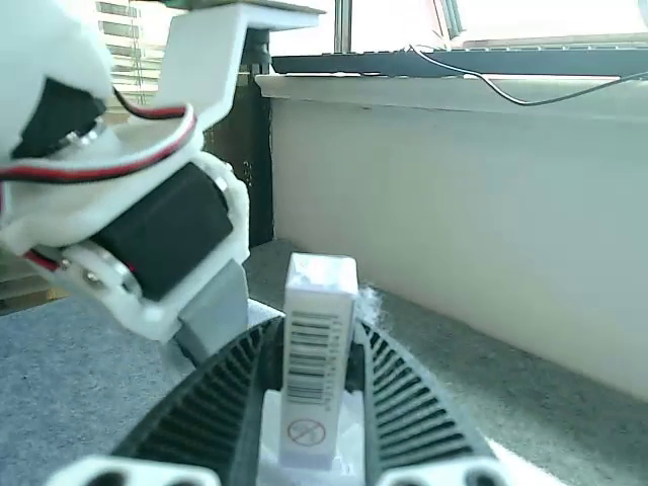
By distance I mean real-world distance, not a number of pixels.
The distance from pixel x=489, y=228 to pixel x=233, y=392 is 43.6 centimeters.
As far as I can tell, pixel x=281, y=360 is 11.3 centimeters from the camera.
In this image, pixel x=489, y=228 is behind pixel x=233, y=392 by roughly 39.2 centimeters.
